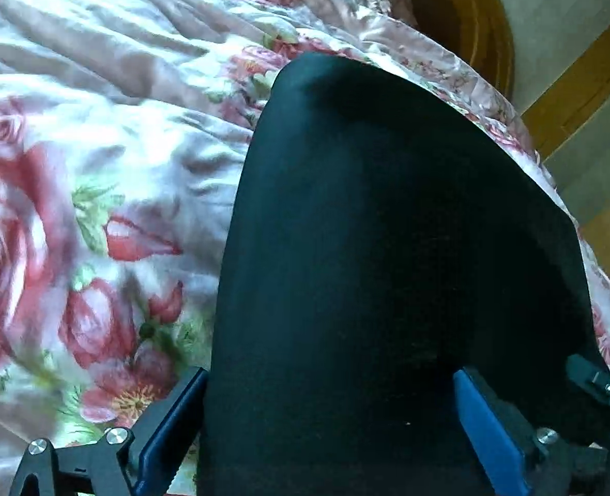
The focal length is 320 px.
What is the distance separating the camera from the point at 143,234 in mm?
117

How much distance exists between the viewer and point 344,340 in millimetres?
97

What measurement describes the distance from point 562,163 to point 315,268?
5.865ft

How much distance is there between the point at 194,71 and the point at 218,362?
20.7 cm

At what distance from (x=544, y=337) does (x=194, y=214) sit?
20.5 centimetres

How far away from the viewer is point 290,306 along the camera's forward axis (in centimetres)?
9.9

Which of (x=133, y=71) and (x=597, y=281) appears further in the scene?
(x=597, y=281)

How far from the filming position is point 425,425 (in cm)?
9.4

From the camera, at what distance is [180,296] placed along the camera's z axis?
0.11 m

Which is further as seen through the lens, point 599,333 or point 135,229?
point 599,333

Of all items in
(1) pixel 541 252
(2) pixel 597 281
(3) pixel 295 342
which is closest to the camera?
(3) pixel 295 342

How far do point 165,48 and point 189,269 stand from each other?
19.8 centimetres

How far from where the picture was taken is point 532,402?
0.13 meters

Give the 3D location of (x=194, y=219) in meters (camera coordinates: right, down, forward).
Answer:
(-0.048, -0.013, 0.133)

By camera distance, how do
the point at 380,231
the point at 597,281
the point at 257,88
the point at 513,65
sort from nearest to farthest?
1. the point at 380,231
2. the point at 257,88
3. the point at 597,281
4. the point at 513,65

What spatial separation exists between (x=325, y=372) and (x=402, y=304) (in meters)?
0.04

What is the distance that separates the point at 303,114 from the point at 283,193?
1.78 inches

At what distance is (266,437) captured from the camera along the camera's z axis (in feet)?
0.27

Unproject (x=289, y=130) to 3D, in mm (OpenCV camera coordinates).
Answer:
(-7, -51, 132)

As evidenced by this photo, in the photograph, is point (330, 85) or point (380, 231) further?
point (330, 85)

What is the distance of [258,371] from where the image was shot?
9.1 centimetres

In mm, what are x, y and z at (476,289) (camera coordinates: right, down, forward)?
(79, 18, 131)

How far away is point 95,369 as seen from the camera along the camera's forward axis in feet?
0.31
